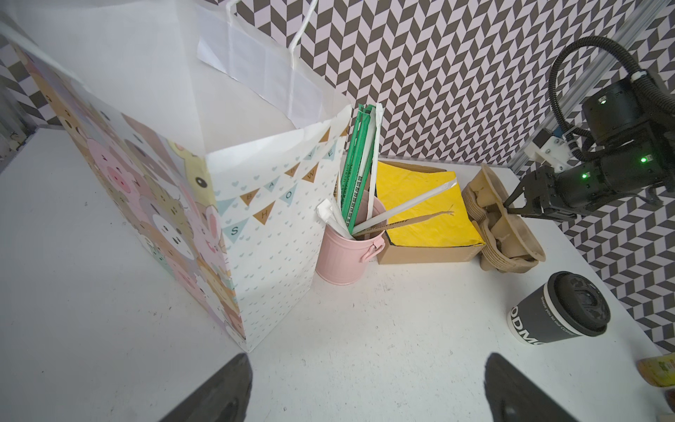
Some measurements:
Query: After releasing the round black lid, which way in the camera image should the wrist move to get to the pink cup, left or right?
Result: left
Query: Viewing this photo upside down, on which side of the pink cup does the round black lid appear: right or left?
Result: left
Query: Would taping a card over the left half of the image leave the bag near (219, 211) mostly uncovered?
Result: no
